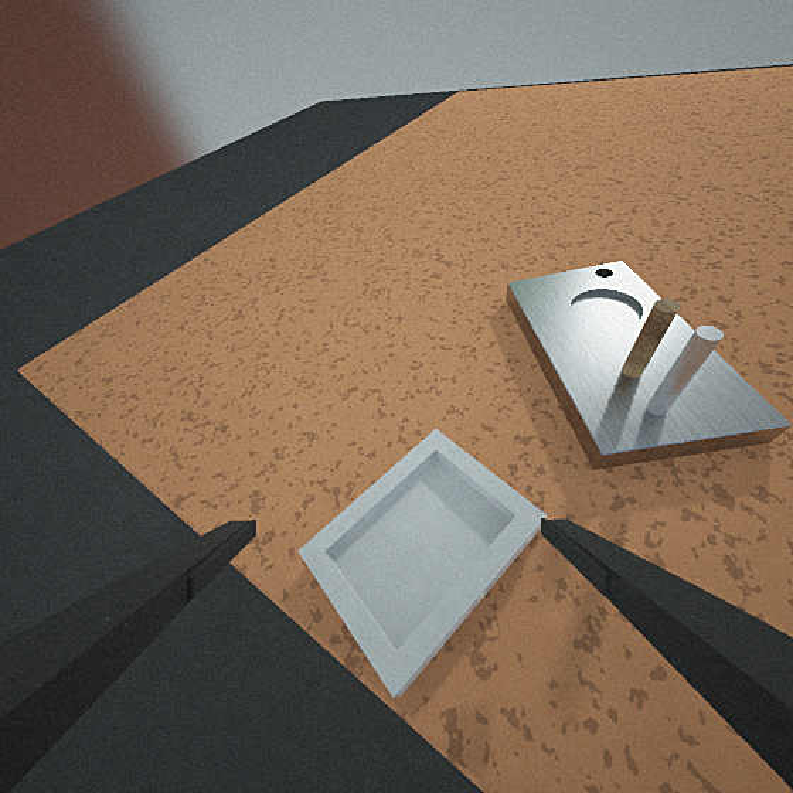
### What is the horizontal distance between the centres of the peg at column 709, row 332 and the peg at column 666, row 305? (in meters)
0.026

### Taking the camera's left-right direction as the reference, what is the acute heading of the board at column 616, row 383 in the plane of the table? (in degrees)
85

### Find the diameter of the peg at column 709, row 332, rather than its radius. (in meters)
0.009

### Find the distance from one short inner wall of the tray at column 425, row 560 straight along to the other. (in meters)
0.070

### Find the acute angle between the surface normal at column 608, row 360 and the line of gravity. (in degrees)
0

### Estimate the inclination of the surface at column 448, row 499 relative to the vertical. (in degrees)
90

